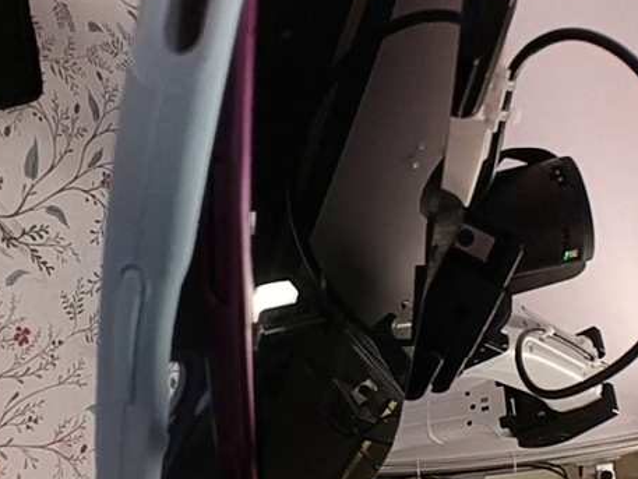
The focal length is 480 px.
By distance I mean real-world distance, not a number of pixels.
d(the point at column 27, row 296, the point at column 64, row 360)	58 millimeters.
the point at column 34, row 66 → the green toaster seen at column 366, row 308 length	Green toaster not visible.
